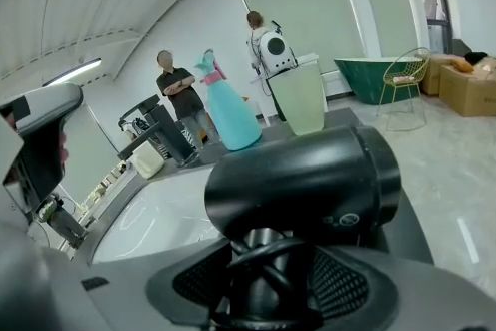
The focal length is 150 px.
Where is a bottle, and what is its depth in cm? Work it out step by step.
Position in the image: (225, 116)
Opposite edges: (208, 108), (238, 93)
Size in pixels = sqrt((238 - 208)^2 + (108 - 93)^2) = 34 px
Actual size: about 5.9 cm
Depth = focal length * actual size / size in pixels = 150 * 5.9 / 34 = 26.0 cm
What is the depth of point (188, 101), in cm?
162.7
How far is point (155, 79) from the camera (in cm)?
269.7
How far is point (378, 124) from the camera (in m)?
1.414
